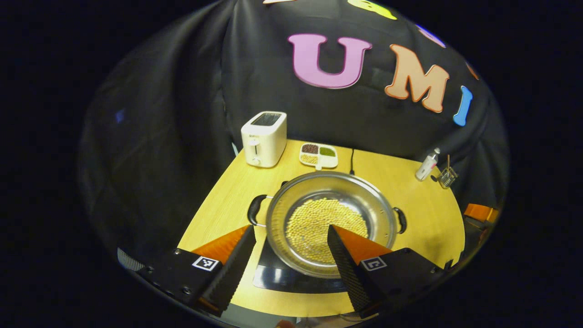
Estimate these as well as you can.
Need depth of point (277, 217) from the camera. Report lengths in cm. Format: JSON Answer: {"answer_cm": 27}
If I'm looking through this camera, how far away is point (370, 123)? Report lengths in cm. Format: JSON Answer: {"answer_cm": 53}
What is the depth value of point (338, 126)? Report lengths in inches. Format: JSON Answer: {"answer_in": 23}
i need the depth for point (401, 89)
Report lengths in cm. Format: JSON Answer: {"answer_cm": 36}
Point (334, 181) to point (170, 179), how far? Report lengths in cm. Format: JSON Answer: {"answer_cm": 65}
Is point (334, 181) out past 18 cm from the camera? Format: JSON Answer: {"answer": true}
